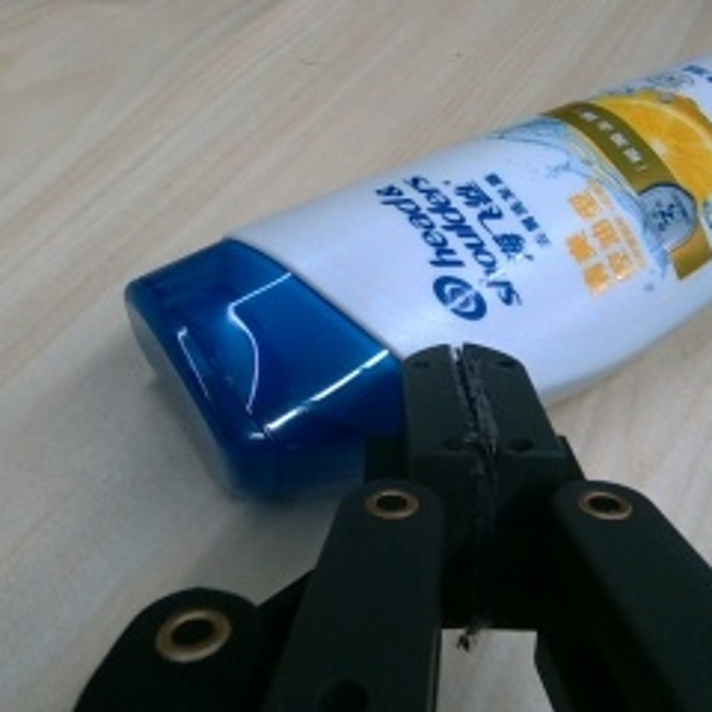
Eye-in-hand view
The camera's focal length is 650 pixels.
Question: If someone pokes the right side of the bottle at pixel x=538, y=244 from the camera's perspective, does it slide farther or closer with respect to the blue cap at pixel x=283, y=378?
A) closer
B) farther
Answer: A

Question: If this image were shown on a transparent display and viewed from its back, is the blue cap at pixel x=283, y=378 to the left or right of the bottle at pixel x=538, y=244?
A) left
B) right
Answer: B

